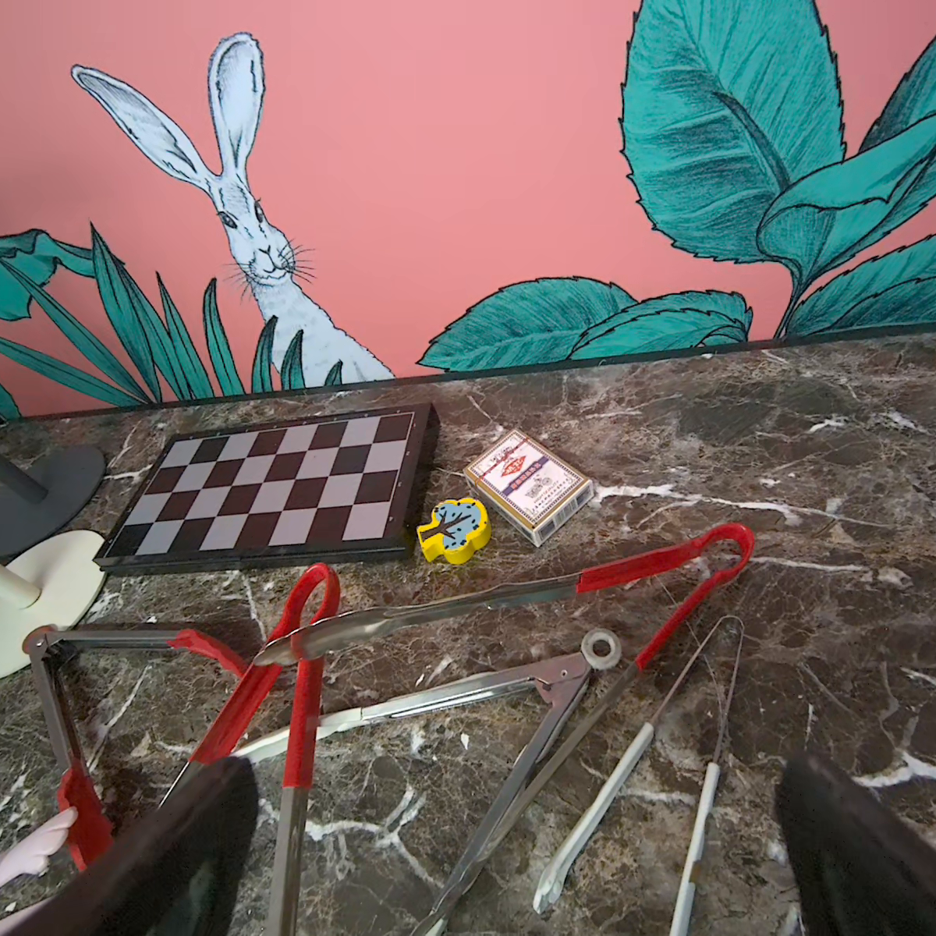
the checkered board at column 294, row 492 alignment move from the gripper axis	left: 18.3 centimeters / down: 11.7 centimeters
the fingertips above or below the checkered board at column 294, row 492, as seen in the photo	below
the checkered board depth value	44.1 centimeters
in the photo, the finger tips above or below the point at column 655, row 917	above
